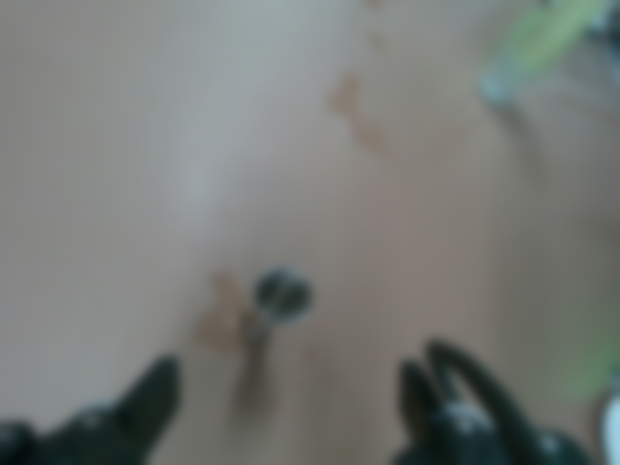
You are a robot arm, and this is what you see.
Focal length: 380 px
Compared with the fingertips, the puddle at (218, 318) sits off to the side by 3.5 inches left.
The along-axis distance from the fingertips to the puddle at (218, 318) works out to 8.9 inches.
